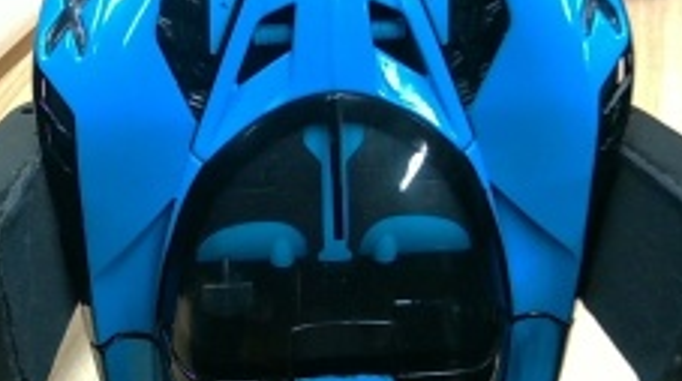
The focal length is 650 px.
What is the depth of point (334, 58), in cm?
7.2
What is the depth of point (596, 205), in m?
0.083
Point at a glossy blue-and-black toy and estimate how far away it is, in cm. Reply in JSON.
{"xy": [334, 61], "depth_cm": 7.2}
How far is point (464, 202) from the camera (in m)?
0.076
